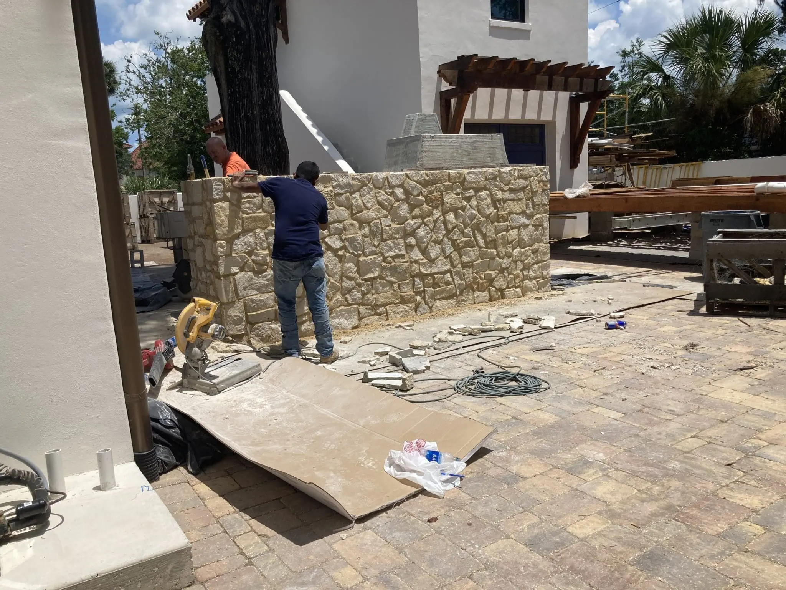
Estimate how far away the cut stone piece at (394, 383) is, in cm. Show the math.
Edge pixels: (370, 385), (413, 377)
Real size ~ 35.1 cm
Size in pixels = sqrt((413 - 370)**2 + (385 - 377)**2) = 44 px
Focal length ~ 650 px
Depth = focal length * real size / size in pixels = 650 * 35.1 / 44 = 518.5 cm
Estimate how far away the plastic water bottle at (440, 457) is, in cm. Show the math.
Edge pixels: (425, 452), (459, 460)
Real size ~ 20.6 cm
Size in pixels = sqrt((459 - 425)**2 + (460 - 452)**2) = 35 px
Depth = focal length * real size / size in pixels = 650 * 20.6 / 35 = 382.6 cm
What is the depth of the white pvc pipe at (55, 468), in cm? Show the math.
Edge pixels: (52, 449), (57, 492)
Real size ~ 21.0 cm
Size in pixels = sqrt((57 - 52)**2 + (492 - 449)**2) = 43 px
Depth = focal length * real size / size in pixels = 650 * 21.0 / 43 = 317.4 cm
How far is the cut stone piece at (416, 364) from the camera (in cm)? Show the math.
Edge pixels: (402, 366), (430, 362)
Real size ~ 24.7 cm
Size in pixels = sqrt((430 - 402)**2 + (366 - 362)**2) = 28 px
Depth = focal length * real size / size in pixels = 650 * 24.7 / 28 = 573.4 cm
